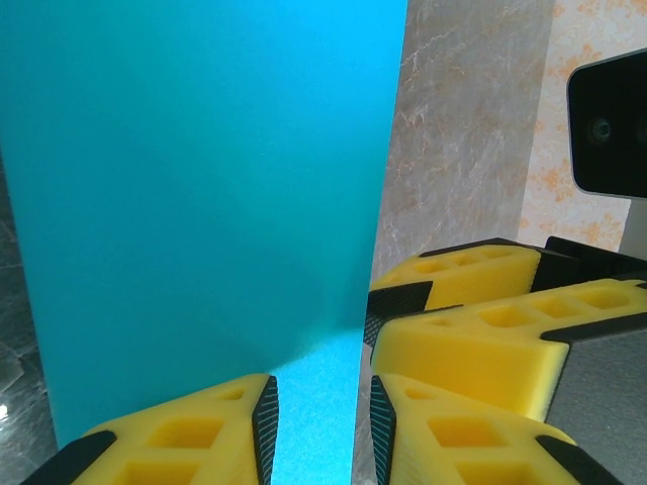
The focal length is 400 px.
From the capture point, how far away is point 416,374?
9.1cm

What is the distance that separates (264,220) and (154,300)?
0.027 m

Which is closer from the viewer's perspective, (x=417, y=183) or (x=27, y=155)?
(x=27, y=155)

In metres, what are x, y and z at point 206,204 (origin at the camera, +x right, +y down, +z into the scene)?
(-0.022, -0.008, 0.077)

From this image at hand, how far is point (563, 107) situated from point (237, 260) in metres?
0.599

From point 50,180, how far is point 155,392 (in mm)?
44

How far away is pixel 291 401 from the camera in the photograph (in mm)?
106

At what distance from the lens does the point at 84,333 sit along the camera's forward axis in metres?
0.071

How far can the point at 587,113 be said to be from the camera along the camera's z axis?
13.2 cm

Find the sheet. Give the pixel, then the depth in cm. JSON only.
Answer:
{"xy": [202, 202], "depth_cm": 7.7}

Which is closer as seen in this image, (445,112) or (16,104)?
(16,104)

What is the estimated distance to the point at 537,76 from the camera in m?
0.451

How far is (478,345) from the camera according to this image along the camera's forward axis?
82mm

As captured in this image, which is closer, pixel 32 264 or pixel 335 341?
pixel 32 264

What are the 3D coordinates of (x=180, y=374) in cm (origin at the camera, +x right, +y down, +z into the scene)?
(-2.8, 2.7, 8.1)

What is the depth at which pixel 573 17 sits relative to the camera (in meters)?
0.502

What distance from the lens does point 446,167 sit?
11.00 inches

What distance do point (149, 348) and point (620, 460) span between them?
99 millimetres
